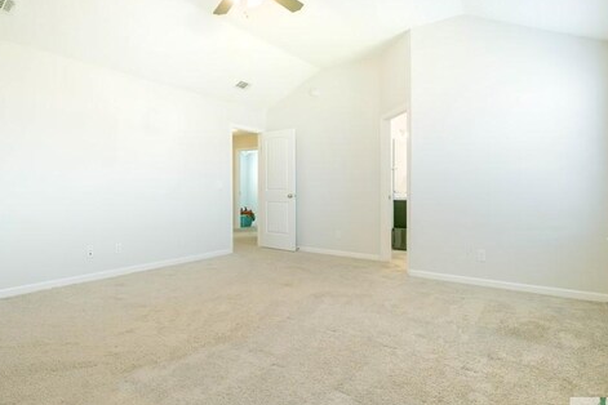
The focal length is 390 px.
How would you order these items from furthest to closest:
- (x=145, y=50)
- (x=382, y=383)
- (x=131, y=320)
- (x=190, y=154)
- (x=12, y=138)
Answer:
1. (x=190, y=154)
2. (x=145, y=50)
3. (x=12, y=138)
4. (x=131, y=320)
5. (x=382, y=383)

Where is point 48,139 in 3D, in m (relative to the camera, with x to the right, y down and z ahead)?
(-2.82, -0.69, 4.14)

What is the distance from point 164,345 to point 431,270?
3233mm

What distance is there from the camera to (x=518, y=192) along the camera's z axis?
426 centimetres

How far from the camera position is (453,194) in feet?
15.2

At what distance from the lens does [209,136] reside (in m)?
6.07

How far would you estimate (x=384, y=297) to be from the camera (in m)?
4.02

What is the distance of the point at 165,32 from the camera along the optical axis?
14.3 ft

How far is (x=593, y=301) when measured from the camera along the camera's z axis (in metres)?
3.96

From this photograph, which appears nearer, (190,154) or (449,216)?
(449,216)

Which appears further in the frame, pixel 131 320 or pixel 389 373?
pixel 131 320

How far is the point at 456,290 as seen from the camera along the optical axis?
14.1 ft

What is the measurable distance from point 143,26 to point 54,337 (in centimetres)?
323

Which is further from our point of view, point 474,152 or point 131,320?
point 474,152

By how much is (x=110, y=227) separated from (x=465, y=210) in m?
4.29

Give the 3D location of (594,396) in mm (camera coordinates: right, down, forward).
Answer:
(1535, 1022, 2199)

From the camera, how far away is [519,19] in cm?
395

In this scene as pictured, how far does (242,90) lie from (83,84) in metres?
2.40

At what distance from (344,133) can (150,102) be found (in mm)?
2942

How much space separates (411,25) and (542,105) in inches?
68.3

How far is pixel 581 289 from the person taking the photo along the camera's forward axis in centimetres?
404

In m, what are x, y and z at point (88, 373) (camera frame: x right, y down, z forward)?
(-1.29, 1.02, 2.35)

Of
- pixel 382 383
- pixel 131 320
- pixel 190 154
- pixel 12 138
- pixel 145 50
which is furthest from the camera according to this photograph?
pixel 190 154
